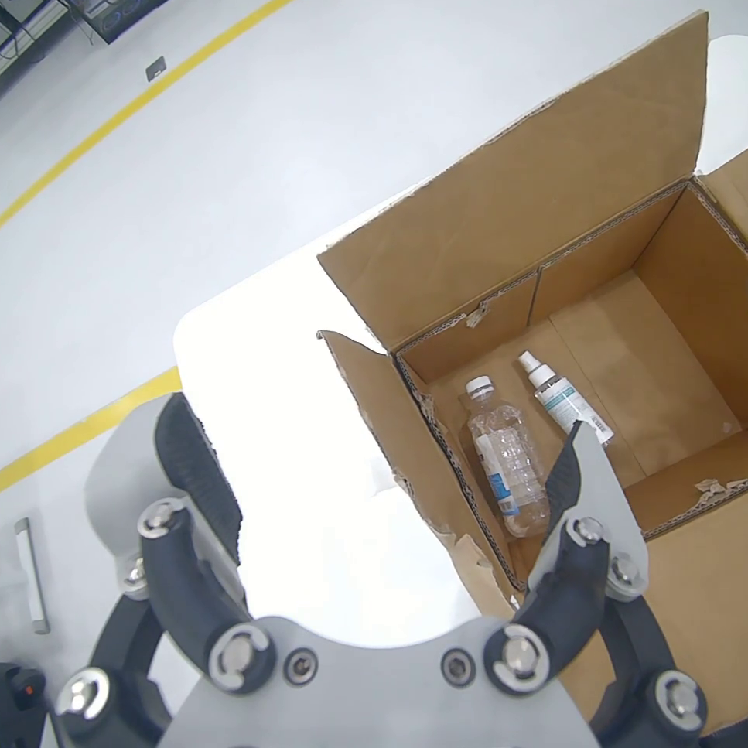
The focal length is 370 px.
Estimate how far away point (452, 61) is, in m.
1.24
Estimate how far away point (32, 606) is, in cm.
137.5
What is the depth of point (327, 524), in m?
0.51
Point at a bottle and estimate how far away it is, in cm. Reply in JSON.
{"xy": [501, 438], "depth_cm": 41.6}
